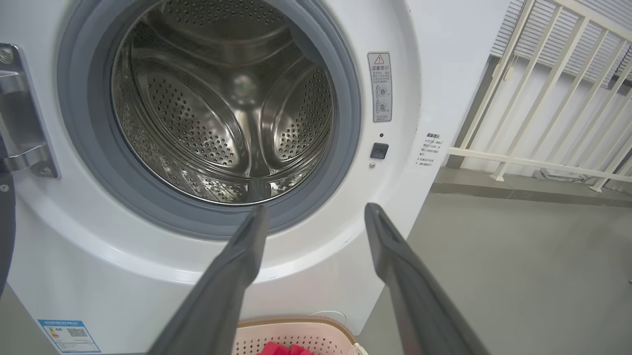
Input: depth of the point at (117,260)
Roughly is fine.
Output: approx. 0.31 m
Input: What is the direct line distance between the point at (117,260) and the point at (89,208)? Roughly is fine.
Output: approx. 0.08 m
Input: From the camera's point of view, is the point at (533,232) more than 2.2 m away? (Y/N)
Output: N
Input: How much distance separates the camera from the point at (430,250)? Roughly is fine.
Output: approx. 0.86 m
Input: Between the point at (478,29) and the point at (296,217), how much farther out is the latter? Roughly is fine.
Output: approx. 0.09 m
